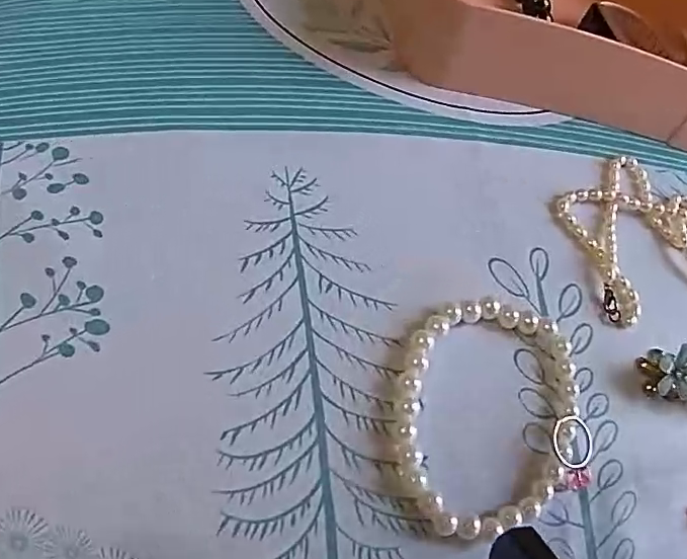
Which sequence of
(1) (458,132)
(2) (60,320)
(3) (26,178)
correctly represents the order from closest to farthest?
(2) (60,320) < (3) (26,178) < (1) (458,132)

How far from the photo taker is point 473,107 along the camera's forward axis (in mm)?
254

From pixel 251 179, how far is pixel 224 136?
0.073ft

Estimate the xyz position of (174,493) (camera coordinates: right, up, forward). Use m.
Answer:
(-0.045, -0.058, 0.158)

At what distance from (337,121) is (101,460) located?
149 mm

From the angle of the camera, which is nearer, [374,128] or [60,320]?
[60,320]

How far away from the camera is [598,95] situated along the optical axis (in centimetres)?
25.5

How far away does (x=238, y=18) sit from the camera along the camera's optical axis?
0.836 ft

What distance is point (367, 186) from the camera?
22.1 centimetres

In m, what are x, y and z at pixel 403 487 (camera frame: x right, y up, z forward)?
(0.018, -0.059, 0.171)

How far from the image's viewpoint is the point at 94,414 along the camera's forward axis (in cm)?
16.3

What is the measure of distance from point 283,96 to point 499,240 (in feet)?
0.319

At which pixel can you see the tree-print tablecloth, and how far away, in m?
(34, 445), 0.155 m

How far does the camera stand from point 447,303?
20.5 centimetres

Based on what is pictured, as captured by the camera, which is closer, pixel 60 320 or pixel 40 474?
pixel 40 474

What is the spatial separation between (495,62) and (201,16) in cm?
12.5

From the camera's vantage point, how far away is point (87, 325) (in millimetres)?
176

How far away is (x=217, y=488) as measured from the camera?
16.1 centimetres

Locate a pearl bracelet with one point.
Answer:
(409, 386)
